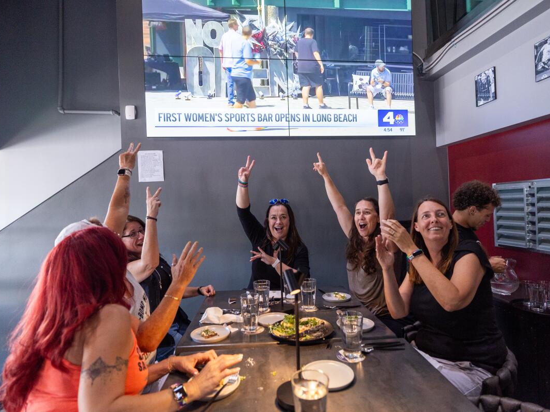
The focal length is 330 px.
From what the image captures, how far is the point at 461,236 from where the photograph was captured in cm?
232

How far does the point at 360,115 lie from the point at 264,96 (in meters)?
1.09

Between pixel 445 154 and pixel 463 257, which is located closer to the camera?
pixel 463 257

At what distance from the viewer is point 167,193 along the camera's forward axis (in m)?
3.59

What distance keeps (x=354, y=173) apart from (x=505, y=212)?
1496mm

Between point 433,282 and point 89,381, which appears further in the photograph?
point 433,282

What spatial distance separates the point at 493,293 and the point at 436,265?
1.13m

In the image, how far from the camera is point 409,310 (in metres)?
2.09

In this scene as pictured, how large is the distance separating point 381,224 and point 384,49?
256cm

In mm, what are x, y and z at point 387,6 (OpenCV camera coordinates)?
(1260, -2236, 3630)

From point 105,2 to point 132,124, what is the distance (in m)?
1.94

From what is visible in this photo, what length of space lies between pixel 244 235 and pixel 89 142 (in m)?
2.51

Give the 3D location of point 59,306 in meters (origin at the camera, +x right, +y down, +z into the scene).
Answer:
(-0.66, 0.31, 1.03)

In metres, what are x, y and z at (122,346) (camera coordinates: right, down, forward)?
(-0.48, 0.44, 1.05)

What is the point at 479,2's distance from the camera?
112 inches

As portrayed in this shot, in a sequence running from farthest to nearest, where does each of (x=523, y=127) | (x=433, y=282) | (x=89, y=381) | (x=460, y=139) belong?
(x=460, y=139) → (x=523, y=127) → (x=433, y=282) → (x=89, y=381)

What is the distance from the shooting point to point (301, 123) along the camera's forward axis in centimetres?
361

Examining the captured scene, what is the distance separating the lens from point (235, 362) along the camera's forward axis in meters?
1.39

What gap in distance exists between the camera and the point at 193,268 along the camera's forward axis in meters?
1.75

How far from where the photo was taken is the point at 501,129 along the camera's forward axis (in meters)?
2.91

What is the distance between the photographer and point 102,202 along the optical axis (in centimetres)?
360

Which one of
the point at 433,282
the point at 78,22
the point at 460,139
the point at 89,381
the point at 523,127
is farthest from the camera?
the point at 78,22

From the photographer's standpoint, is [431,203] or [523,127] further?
[523,127]
